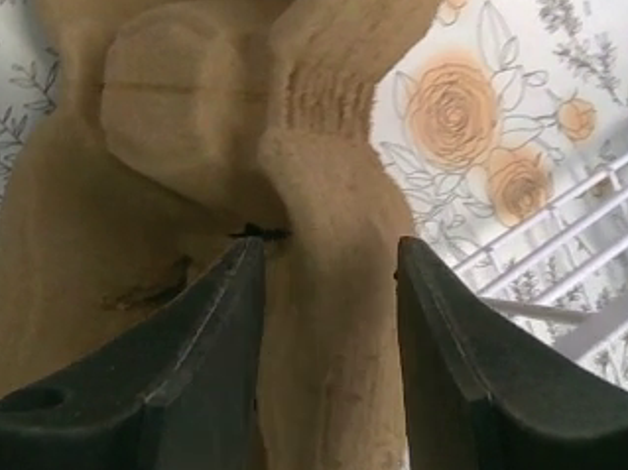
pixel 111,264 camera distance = 20 cm
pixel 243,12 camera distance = 16 cm
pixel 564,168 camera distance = 30 cm
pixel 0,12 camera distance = 21 cm
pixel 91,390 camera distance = 8 cm
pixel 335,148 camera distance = 16 cm
